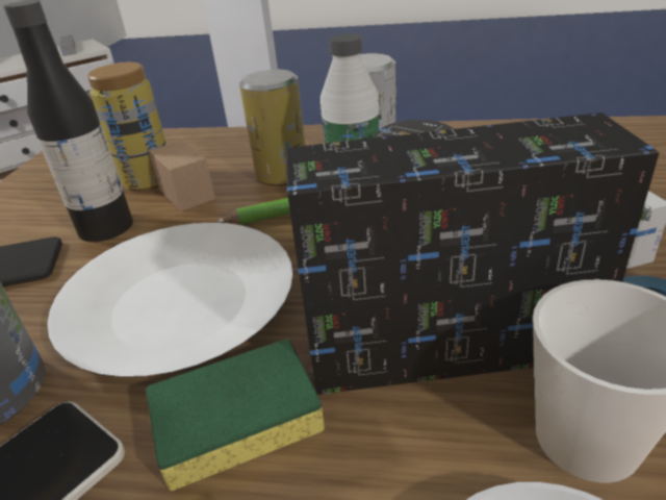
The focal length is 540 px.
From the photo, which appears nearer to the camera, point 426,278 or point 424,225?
point 424,225

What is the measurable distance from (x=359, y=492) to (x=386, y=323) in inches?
4.01

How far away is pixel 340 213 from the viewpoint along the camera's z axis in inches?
11.72

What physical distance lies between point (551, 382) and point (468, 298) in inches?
2.95

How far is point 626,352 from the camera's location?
0.326 m

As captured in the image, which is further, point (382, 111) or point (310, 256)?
point (382, 111)

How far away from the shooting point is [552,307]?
315 mm

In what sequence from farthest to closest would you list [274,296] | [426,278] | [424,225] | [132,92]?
[132,92], [274,296], [426,278], [424,225]

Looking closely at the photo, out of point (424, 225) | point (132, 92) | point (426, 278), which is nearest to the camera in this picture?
point (424, 225)

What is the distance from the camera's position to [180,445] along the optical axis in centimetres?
32.1

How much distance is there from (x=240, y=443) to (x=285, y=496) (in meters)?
0.041

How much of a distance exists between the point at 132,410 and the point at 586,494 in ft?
0.958

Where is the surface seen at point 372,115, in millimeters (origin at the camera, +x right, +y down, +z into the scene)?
(37, -129, 516)

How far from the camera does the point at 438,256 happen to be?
1.052ft

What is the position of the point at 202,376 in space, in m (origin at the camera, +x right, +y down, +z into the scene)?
(-0.089, 0.086, 0.365)

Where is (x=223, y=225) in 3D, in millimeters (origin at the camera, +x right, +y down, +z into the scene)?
(-110, -24, 538)

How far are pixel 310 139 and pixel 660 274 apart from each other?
0.468 metres

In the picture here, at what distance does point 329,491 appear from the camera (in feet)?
1.048

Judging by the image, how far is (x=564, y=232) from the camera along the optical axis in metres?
0.319

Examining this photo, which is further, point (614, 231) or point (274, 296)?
point (274, 296)

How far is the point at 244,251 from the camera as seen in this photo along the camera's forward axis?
514mm

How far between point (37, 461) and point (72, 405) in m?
0.044

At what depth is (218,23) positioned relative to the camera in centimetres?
195.5
